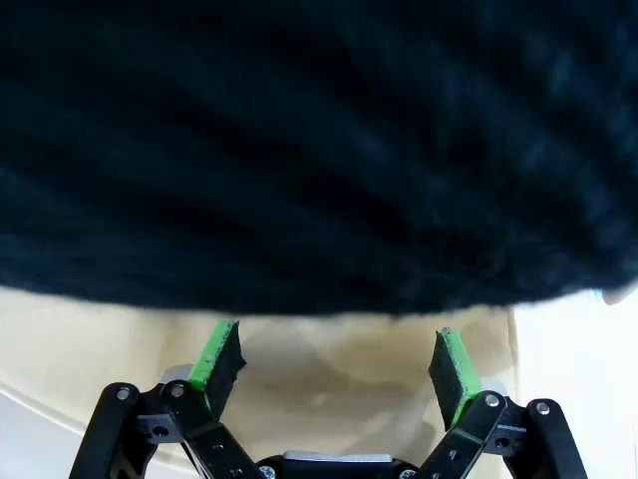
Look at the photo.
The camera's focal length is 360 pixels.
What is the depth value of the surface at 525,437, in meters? Somewhere near 0.093 m.
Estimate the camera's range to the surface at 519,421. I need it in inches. That's 3.8 in.
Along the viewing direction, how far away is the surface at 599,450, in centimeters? Around 20.1 cm.
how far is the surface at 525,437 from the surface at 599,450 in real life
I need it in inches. Just about 8.9 in.
